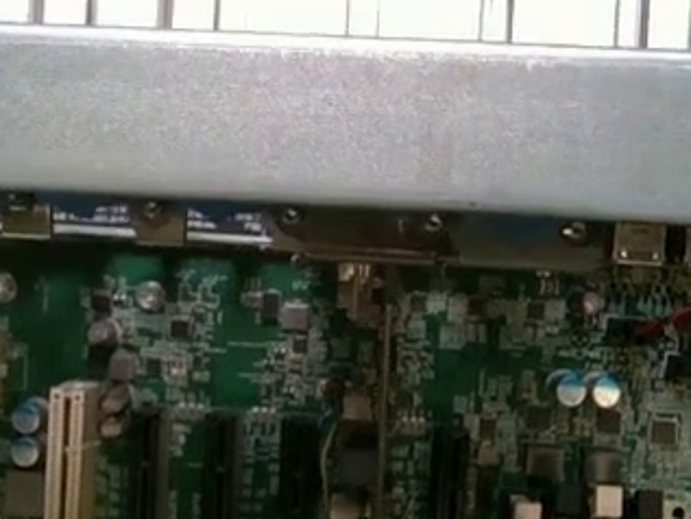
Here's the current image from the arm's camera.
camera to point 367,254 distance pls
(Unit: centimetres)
roughly 12.9 cm
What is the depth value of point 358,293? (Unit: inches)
roughly 9.1 in
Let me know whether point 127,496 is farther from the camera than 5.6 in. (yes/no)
yes
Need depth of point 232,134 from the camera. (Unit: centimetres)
roughly 8.3 cm
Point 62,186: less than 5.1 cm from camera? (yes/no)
no
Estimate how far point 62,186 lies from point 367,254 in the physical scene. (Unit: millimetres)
roughly 55 mm
